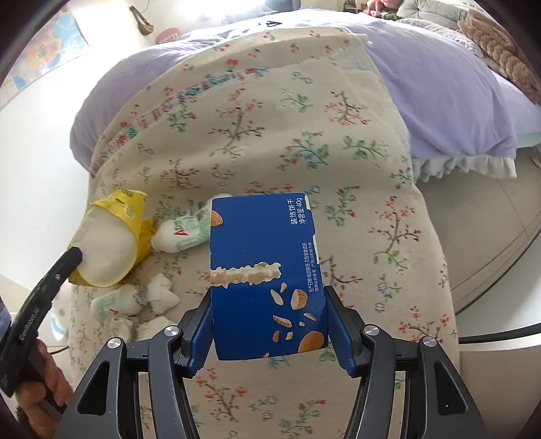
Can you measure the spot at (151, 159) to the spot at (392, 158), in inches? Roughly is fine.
10
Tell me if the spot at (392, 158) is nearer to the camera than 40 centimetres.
Yep
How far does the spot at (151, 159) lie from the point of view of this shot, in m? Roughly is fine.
0.21
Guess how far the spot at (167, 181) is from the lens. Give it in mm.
214
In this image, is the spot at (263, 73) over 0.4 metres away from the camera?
Nope
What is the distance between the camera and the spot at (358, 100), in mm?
183
